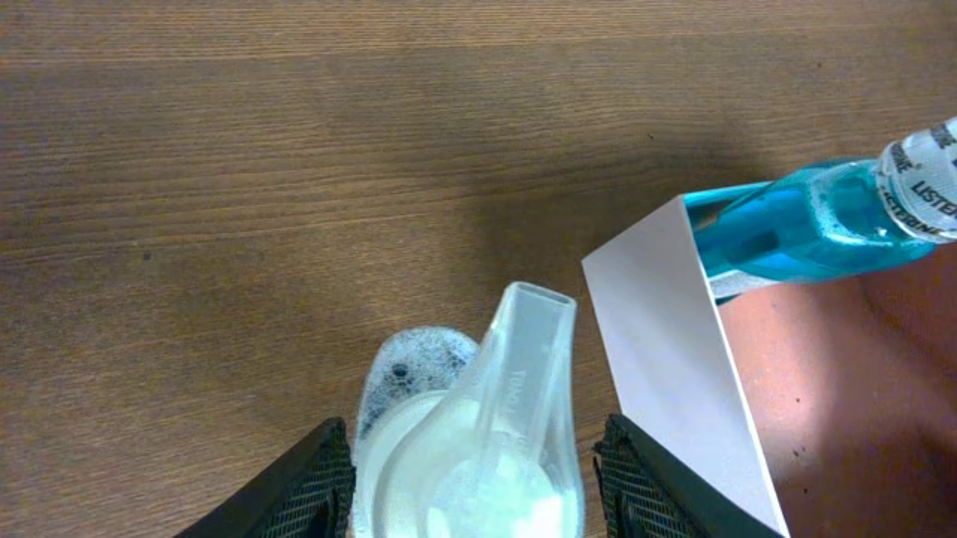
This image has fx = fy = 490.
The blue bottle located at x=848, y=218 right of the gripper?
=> yes
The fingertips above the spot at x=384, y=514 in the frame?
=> yes
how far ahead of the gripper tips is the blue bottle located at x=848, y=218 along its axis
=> 67 mm
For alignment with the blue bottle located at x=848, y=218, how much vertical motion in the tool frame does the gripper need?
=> up: 22 mm
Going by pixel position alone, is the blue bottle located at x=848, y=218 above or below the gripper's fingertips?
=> above
